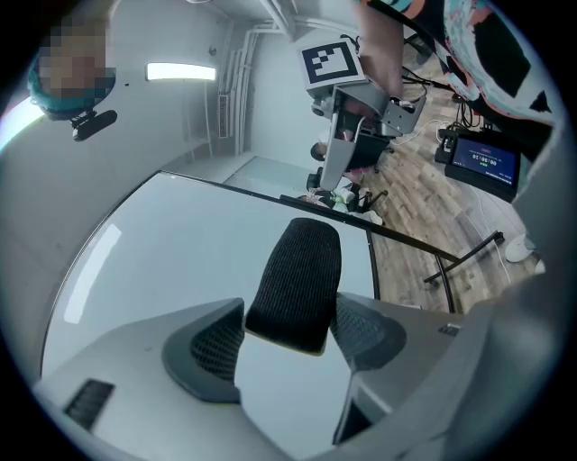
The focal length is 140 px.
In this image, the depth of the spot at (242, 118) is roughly 230.4 centimetres.
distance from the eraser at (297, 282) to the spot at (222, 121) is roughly 339.4 centimetres
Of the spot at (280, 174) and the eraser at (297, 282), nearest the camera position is the eraser at (297, 282).
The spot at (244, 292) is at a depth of 24.5 centimetres.
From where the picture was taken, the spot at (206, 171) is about 228.8 centimetres away.
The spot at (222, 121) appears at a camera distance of 220.6 centimetres.
